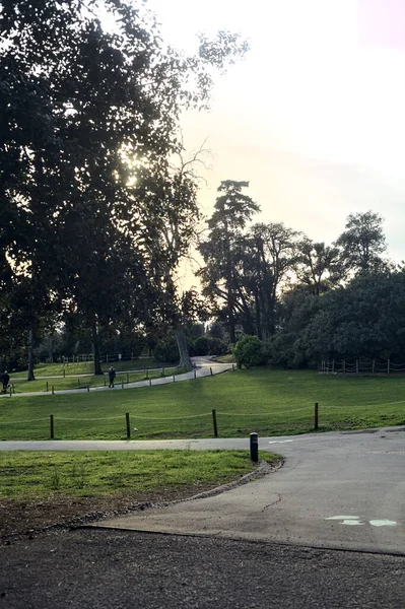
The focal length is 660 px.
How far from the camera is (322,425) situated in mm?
24250

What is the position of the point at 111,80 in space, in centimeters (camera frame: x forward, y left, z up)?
(929, 128, 314)

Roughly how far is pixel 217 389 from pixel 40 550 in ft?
129

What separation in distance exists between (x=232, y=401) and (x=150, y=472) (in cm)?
2418

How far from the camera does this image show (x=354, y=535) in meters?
7.09

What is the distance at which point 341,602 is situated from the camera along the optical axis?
514 cm

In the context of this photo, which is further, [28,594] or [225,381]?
[225,381]

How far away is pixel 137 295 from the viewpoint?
8555 millimetres

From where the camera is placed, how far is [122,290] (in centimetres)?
824

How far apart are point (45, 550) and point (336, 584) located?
2.96 meters

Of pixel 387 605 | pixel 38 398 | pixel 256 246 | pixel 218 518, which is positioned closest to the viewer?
pixel 387 605

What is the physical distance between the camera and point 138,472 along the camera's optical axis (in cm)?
1327

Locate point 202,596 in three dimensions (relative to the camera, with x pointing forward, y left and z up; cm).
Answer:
(535, 0, -236)

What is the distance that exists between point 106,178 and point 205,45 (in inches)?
179

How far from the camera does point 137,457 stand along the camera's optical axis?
16.3 m

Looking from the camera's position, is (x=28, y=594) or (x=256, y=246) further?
(x=256, y=246)

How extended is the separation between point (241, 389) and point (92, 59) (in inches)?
1452

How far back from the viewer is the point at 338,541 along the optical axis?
6.80 metres

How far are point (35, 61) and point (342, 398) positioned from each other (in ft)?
94.1

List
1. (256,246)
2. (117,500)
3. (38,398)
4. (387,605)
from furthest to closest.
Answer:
(256,246), (38,398), (117,500), (387,605)

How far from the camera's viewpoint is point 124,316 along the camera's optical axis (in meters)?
8.52

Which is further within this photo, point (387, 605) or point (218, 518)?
point (218, 518)

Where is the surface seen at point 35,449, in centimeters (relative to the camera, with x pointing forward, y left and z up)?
(2153, 544, -470)
